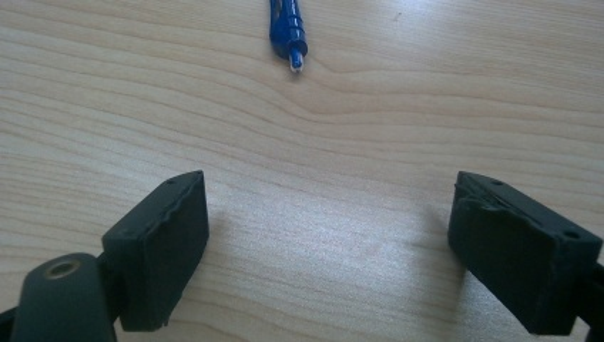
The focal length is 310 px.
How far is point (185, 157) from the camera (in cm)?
11.7
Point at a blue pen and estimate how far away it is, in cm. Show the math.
Location: (285, 29)
Edges: (269, 36), (304, 36)
Span in the image = 304 − 269 = 35 px
Physical span ≈ 1.6 cm
Distance from the camera = focal length × physical span / span in the image = 310 × 1.6 / 35 = 14.2 cm
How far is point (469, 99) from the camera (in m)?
0.131
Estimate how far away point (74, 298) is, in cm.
5.0
